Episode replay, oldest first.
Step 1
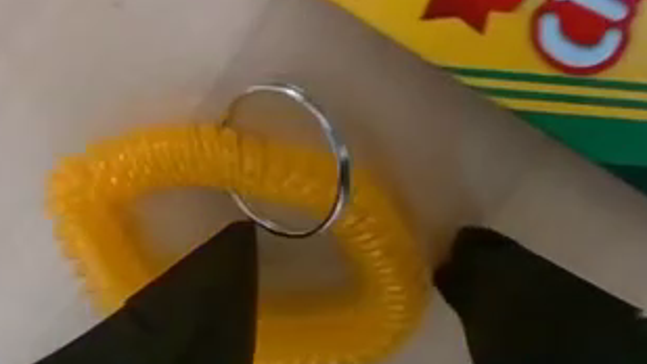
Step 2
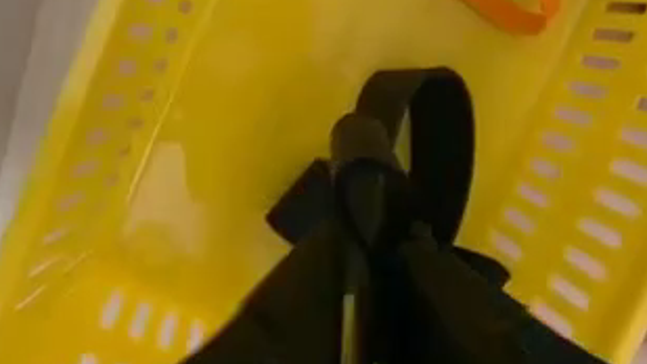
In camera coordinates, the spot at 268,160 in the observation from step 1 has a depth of 95 millimeters.
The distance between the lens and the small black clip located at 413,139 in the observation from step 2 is 150 millimeters.
